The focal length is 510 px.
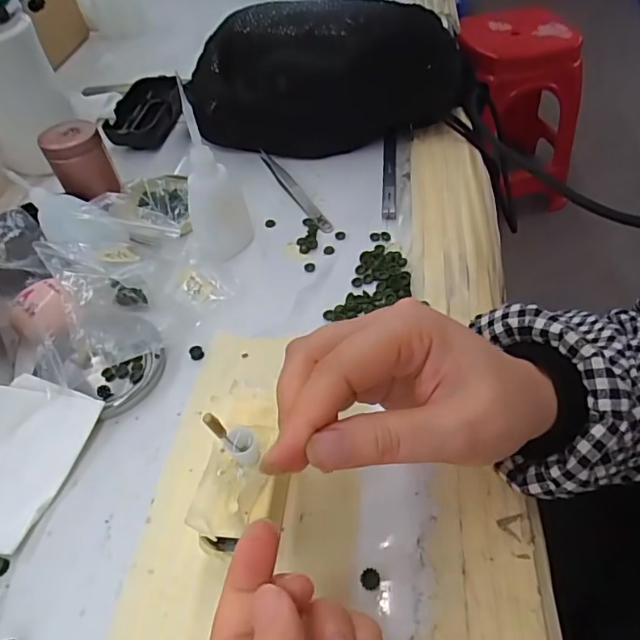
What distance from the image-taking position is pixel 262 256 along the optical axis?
39.7cm

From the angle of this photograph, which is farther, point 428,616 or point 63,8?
point 63,8

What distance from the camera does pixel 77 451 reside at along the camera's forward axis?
0.291 meters

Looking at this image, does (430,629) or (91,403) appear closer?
(430,629)

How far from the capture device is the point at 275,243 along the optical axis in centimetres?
41.0

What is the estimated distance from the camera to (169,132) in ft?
1.711

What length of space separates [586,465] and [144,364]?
0.261 metres

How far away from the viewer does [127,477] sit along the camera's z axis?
0.283 meters

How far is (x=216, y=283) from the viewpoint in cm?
36.9

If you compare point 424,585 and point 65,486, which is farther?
point 65,486

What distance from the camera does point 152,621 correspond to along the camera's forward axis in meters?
0.235

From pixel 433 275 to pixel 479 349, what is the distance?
0.501ft

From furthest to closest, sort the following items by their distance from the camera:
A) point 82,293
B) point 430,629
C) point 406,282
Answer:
point 406,282, point 82,293, point 430,629

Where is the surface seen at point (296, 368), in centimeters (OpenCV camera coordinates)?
(-0.9, 2.0, 20.4)

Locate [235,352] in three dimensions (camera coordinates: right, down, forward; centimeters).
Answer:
(-5.4, 2.2, 33.4)

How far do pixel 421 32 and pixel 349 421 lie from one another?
372mm

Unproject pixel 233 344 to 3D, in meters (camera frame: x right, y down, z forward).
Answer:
(-0.056, 0.016, 0.337)

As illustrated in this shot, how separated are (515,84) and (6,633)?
1.492m

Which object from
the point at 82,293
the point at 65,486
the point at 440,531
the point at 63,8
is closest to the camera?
the point at 440,531

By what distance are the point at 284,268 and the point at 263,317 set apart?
5.4 cm

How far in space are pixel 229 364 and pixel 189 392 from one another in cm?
3.0

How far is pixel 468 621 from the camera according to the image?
0.217m

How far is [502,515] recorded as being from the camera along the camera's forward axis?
0.803ft
